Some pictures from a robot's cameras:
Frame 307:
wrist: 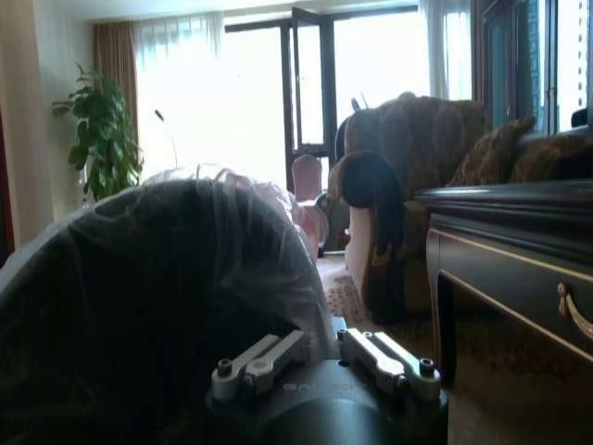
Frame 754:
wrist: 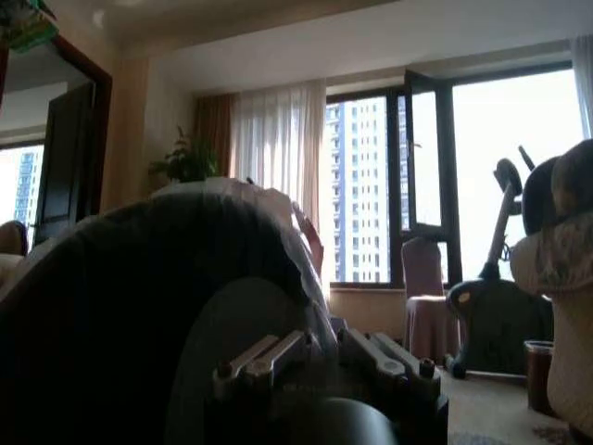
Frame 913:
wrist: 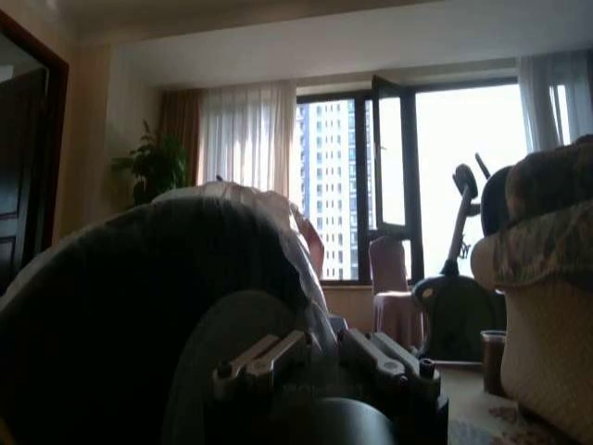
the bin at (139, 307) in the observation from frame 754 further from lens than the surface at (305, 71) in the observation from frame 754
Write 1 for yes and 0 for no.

0

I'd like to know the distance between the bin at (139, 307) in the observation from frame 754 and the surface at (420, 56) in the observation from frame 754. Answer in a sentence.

The straight-line distance between the bin at (139, 307) in the observation from frame 754 and the surface at (420, 56) in the observation from frame 754 is 11.7ft.

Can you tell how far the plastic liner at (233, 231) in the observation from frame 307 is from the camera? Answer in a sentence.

Measured from the camera, the plastic liner at (233, 231) in the observation from frame 307 is 0.7ft away.

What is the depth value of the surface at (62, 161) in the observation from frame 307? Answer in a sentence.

In camera coordinates, the surface at (62, 161) in the observation from frame 307 has a depth of 10.9ft.

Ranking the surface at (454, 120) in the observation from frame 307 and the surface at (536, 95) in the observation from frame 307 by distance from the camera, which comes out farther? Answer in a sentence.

When the surface at (454, 120) in the observation from frame 307 and the surface at (536, 95) in the observation from frame 307 are compared by camera distance, the farther is the surface at (536, 95) in the observation from frame 307.

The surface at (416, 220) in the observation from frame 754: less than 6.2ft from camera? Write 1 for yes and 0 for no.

0

